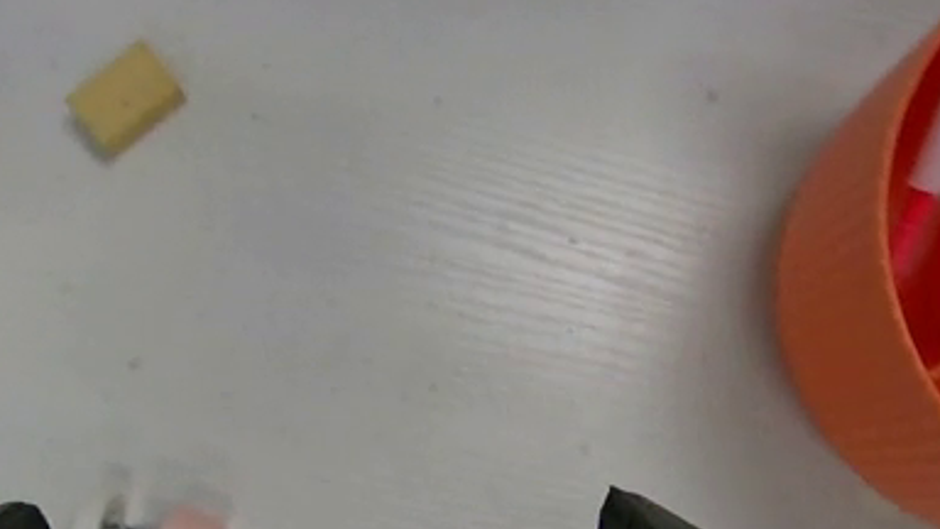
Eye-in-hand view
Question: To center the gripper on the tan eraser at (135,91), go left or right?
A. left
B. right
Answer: A

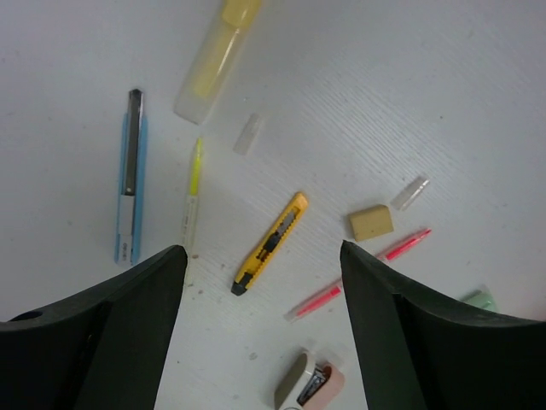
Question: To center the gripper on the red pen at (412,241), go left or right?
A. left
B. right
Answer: B

